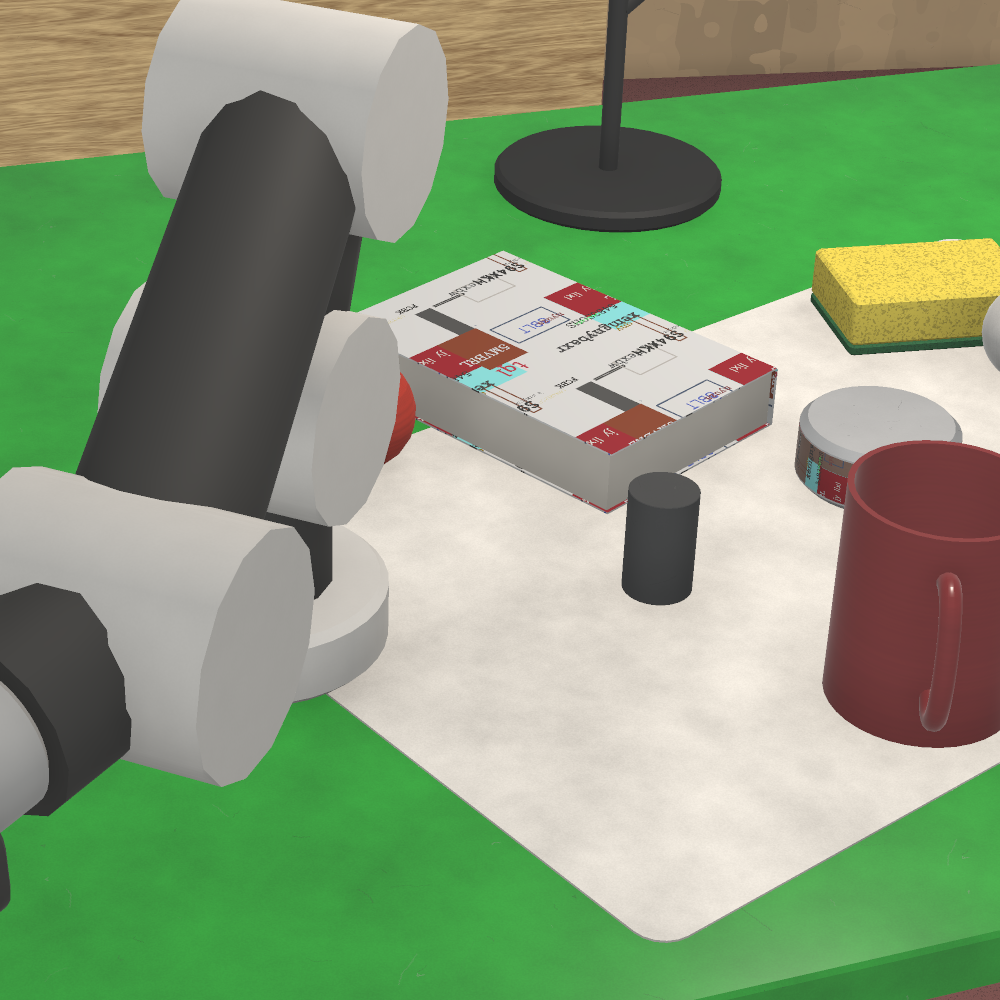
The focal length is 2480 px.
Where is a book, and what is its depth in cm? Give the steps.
Pixel: (570, 379)
Endpoints: (375, 305), (719, 452)
Size in pixels = √((719 - 375)² + (452 - 305)²) = 374 px
Real size ≈ 21.3 cm
Depth = focal length · real size / size in pixels = 2480 · 21.3 / 374 = 141.2 cm
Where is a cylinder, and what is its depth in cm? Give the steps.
Pixel: (660, 538)
Endpoints: (655, 604), (666, 472)
Size in pixels = √((666 - 655)² + (604 - 472)²) = 132 px
Real size ≈ 6.4 cm
Depth = focal length · real size / size in pixels = 2480 · 6.4 / 132 = 120.2 cm
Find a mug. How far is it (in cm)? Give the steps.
Pixel: (918, 596)
Endpoints: (911, 441), (911, 745)
Size in pixels = 745 - 441 = 304 px
Real size ≈ 13.7 cm
Depth = focal length · real size / size in pixels = 2480 · 13.7 / 304 = 111.8 cm
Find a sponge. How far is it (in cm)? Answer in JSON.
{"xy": [907, 294], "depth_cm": 143.0}
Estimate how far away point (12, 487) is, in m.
0.882
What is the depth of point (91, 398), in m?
1.362
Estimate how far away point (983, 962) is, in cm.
100.9
